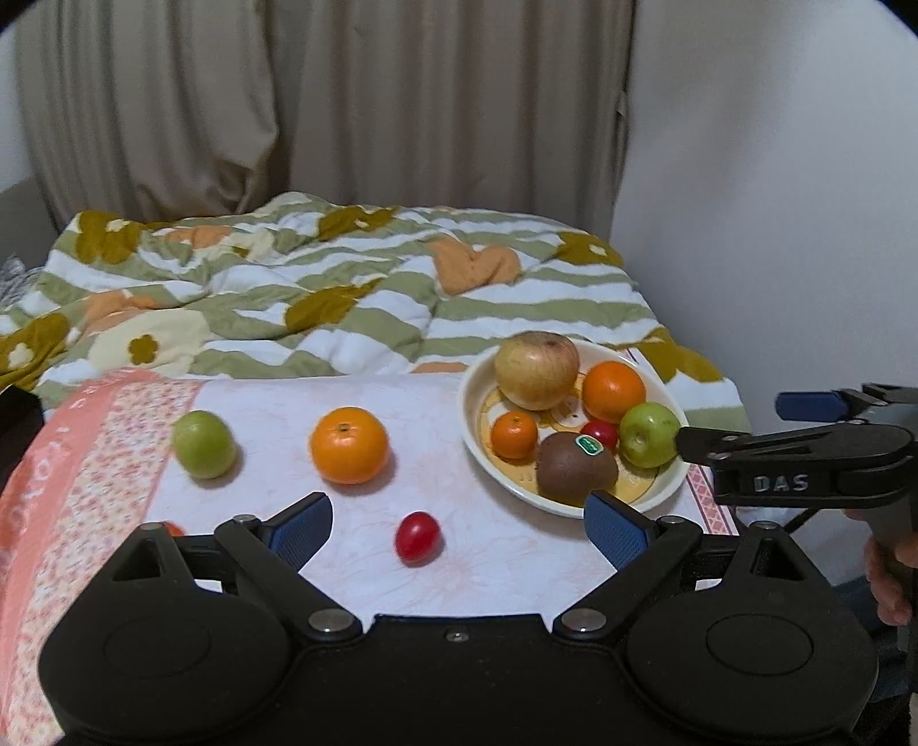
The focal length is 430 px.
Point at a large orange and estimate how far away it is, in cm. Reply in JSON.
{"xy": [349, 444], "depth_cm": 28.8}
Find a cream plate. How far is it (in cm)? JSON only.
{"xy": [645, 485], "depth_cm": 31.7}
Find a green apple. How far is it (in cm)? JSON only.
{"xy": [648, 428], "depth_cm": 30.6}
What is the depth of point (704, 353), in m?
0.902
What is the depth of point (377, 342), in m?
0.681
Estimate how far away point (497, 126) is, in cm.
117.8
